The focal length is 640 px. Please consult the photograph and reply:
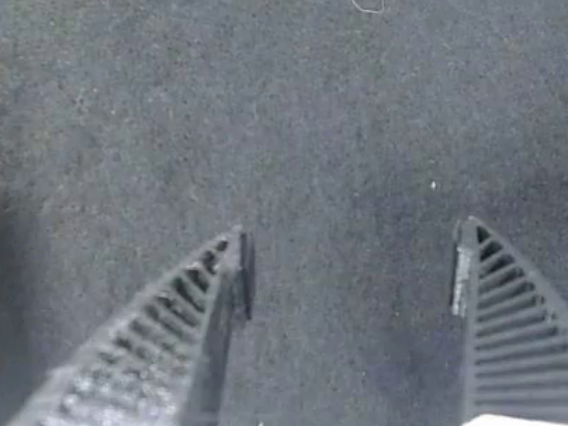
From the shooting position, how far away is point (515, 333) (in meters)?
0.102

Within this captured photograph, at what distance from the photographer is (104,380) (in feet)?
0.312

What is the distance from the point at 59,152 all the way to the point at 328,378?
0.097m

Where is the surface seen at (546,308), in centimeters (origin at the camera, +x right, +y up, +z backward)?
(4.3, -1.6, -10.5)

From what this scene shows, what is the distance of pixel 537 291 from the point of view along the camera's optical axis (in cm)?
10.8

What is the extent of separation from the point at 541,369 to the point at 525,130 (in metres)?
0.091

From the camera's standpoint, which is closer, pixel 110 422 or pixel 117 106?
pixel 110 422

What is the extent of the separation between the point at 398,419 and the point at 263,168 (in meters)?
0.073

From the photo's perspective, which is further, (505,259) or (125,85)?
(125,85)

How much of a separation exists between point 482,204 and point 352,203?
0.114 feet

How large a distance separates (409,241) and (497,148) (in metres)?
0.035

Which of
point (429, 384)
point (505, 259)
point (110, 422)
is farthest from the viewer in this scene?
point (429, 384)

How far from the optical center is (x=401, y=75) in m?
0.177

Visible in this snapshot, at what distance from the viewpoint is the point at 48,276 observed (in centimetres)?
17.7

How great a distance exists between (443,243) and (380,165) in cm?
2.7

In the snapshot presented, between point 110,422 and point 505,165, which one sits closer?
point 110,422

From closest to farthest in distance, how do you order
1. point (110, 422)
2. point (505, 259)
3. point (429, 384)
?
point (110, 422) → point (505, 259) → point (429, 384)

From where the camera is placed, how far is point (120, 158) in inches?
7.12

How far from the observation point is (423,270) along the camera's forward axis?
6.56 inches

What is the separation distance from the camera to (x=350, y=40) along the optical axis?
18.0 cm

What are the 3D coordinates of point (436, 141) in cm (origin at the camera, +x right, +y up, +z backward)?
(4.2, 2.0, -17.2)

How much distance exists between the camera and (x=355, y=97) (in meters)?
0.177

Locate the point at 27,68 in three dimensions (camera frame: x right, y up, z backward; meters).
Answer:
(-0.075, 0.043, -0.189)
